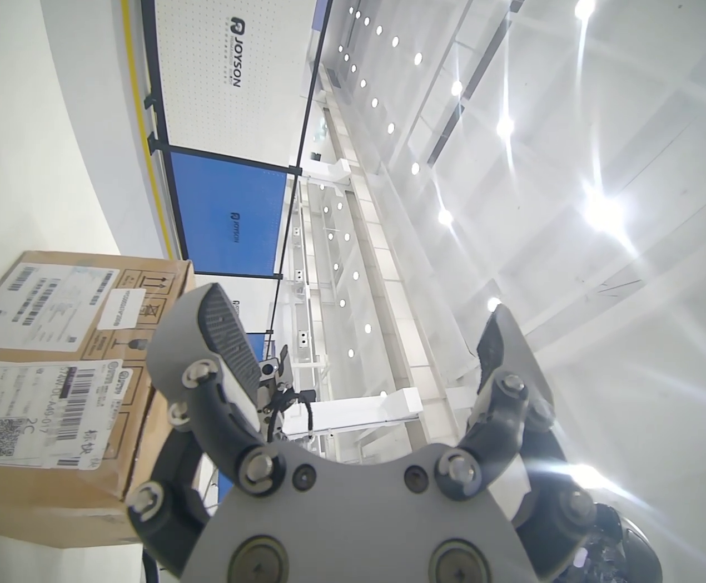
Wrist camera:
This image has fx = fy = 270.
Q1. What's the distance to pixel <581, 88> from the camera position? [feet] Round it.
A1. 11 feet.

Q2. Under 2 feet from the camera, pixel <164, 19>? Write 1 for yes and 0 for no.
A2. 0

Q3. Compute the depth of pixel <512, 125> in camera coordinates. [feet] Round it.
A3. I'd say 14 feet.

Q4. Depth reading at pixel <119, 134>? [feet] Round it.
A4. It's roughly 5 feet from the lens.

Q5. What's the distance between pixel <323, 414> and pixel <581, 88>? [feet] Round it.
A5. approx 23 feet

Q6. Does the gap between the lens and pixel <592, 454> exceed 30 feet? Write 1 for yes and 0 for no.
A6. 0

Q7. Can you tell how far pixel <477, 213> is from the camera? [feet] Round it.
A7. Roughly 17 feet from the viewpoint.

